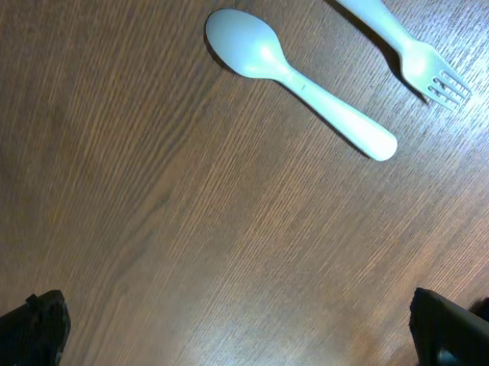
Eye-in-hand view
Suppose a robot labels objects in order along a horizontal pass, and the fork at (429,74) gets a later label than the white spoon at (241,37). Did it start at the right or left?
left
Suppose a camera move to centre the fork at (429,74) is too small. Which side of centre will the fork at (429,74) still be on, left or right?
right
